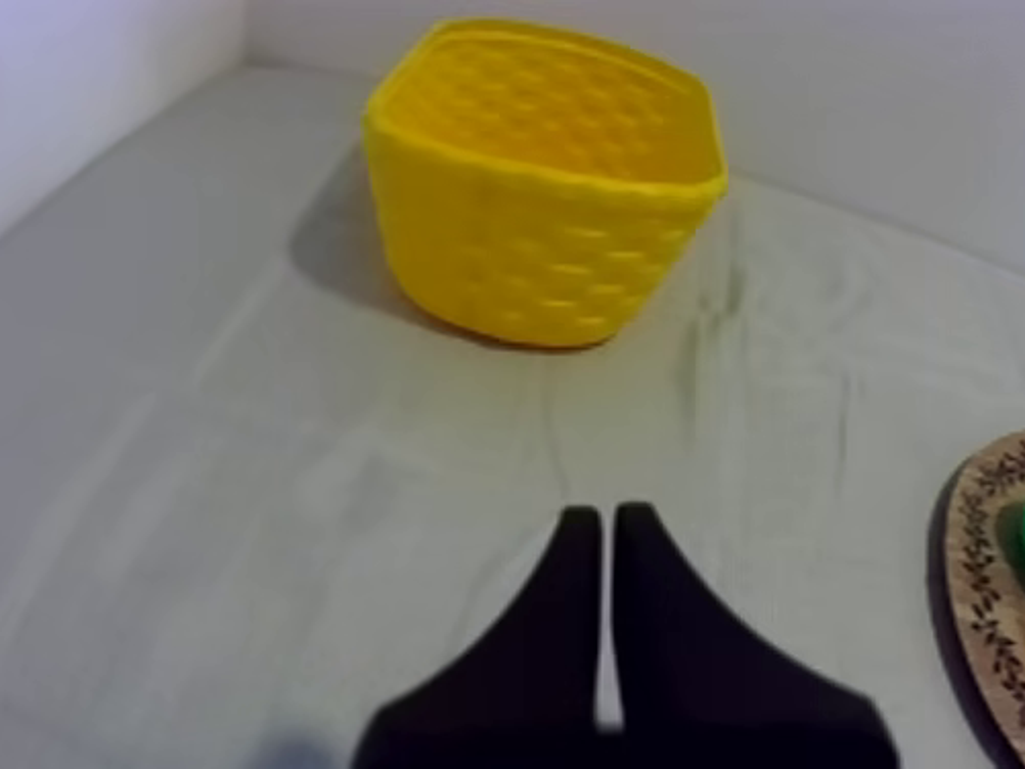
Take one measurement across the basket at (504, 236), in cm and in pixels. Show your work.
Actual span: about 17.3 cm
Edge pixels: (364, 138), (693, 229)
Apparent span = sqrt((693 - 364)^2 + (229 - 138)^2) = 341 px
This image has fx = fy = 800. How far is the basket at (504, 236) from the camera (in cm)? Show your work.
Distance = focal length * actual span / apparent span = 800 * 17.3 / 341 = 40.6 cm
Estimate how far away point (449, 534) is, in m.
0.34
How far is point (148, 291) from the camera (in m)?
0.41
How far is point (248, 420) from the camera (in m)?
0.36
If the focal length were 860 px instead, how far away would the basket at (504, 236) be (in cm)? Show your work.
Distance = focal length * actual span / apparent span = 860 * 17.3 / 341 = 43.6 cm
